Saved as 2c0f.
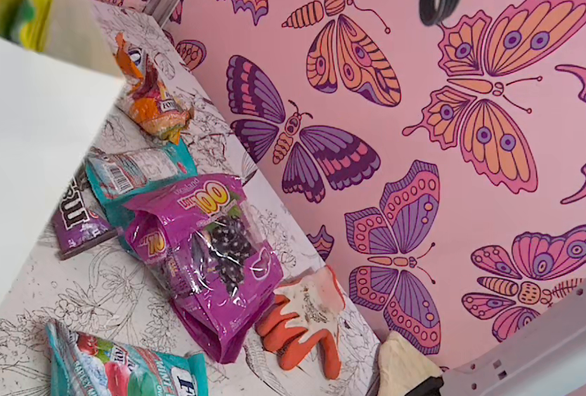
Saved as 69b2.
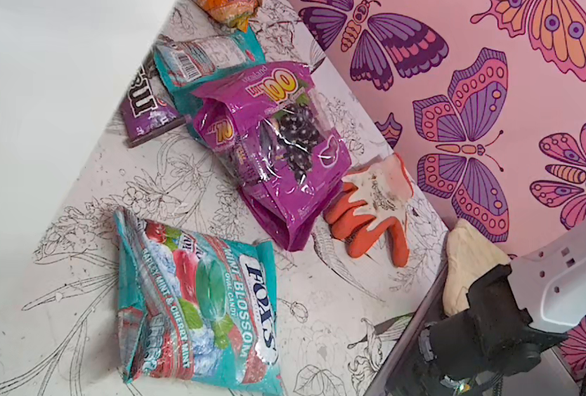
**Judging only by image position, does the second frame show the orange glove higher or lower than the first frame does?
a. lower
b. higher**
b.

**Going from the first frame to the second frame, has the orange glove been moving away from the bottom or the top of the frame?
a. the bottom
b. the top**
a.

